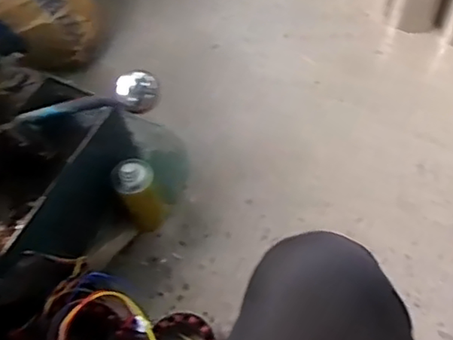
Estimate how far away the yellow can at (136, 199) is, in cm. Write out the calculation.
Edge pixels: (121, 161), (158, 228)
Physical size ≈ 12.7 cm
Size in pixels = √((158 − 121)² + (228 − 161)²) = 77 px
Focal length ≈ 580 px
Depth = focal length × physical size ÷ size in pixels = 580 × 12.7 ÷ 77 = 95.7 cm
